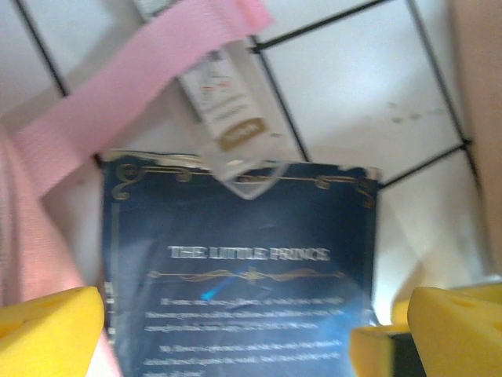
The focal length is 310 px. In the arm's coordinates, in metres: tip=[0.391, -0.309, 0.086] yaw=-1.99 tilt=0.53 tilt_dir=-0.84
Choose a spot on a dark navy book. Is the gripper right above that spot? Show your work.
Dark navy book: at (227, 286)
Where the gripper would land: (224, 260)
Offset right in the image ≈ 0.002 m
Offset up in the image ≈ -0.014 m
Image right, in the arm's axes = (cos(yaw), sin(yaw)) = (cos(-1.99), sin(-1.99)) = (-0.407, -0.913)
Image up, in the arm's axes = (-sin(yaw), cos(yaw)) = (0.913, -0.407)
Move = offset right · image right + offset up · image up = 0.002 · (-0.407, -0.913) + (-0.014) · (0.913, -0.407) = (-0.014, 0.004) m
New position = tip + move = (0.391, -0.309) + (-0.014, 0.004) = (0.377, -0.305) m
Length of the move = √((-0.014)² + 0.004²) = 0.015 m
Lined up (within 0.02 m)? 0.015 < 0.02, so yes
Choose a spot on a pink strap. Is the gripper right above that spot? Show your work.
Pink strap: at (56, 143)
Where the gripper would land: (224, 260)
Offset right in the image ≈ -0.079 m
Offset up in the image ≈ 0.058 m
Image right, in the arm's axes = (cos(yaw), sin(yaw)) = (cos(-1.99), sin(-1.99)) = (-0.407, -0.913)
Image up, in the arm's axes = (-sin(yaw), cos(yaw)) = (0.913, -0.407)
Move = offset right · image right + offset up · image up = -0.079 · (-0.407, -0.913) + 0.058 · (0.913, -0.407) = (0.085, 0.049) m
New position = tip + move = (0.391, -0.309) + (0.085, 0.049) = (0.476, -0.260) m
Length of the move = √(0.085² + 0.049²) = 0.098 m
Lined up (within 0.02 m)? 0.098 ≥ 0.02, so no
